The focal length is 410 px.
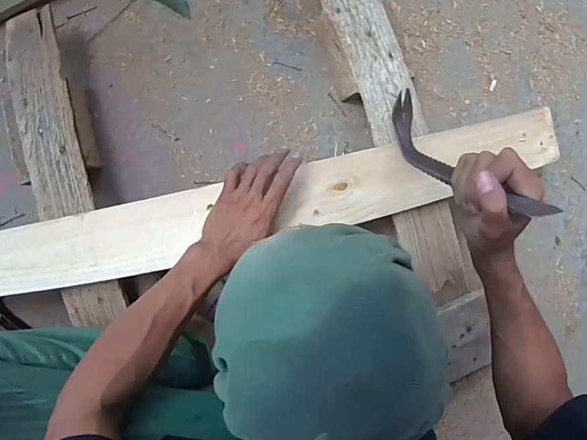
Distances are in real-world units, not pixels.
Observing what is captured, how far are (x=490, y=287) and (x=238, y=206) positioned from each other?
305 millimetres

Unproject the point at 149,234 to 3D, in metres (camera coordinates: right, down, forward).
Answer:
(-0.189, 0.022, 0.524)

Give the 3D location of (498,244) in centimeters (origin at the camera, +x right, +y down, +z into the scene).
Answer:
(17.3, 2.5, 31.8)

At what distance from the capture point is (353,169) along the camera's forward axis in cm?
56.2

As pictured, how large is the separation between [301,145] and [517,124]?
1.229 ft

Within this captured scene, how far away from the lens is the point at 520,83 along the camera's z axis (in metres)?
0.736

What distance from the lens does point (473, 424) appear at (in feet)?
2.517

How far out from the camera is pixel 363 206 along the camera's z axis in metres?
0.569

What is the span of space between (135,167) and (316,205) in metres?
0.297

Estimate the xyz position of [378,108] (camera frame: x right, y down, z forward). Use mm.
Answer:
(128, -162, 589)

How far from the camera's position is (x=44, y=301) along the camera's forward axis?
2.190 feet

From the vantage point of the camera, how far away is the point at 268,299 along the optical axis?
0.580 feet

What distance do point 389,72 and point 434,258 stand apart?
29.4 cm

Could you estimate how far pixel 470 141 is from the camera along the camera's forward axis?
581 mm

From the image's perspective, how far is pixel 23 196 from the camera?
59.8 cm

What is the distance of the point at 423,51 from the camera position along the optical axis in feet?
2.276
